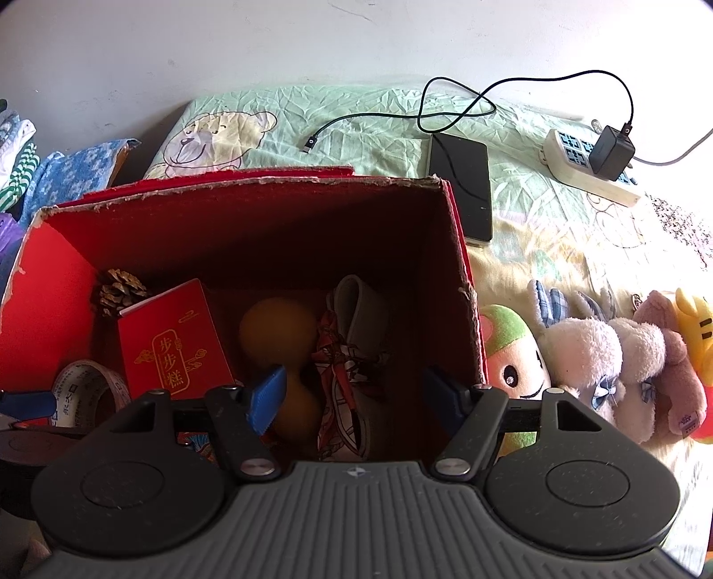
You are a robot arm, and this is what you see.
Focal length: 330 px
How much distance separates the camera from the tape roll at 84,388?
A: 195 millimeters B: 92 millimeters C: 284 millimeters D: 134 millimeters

A

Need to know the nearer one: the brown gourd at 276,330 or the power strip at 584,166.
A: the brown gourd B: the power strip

A

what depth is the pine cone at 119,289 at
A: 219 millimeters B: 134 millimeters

A

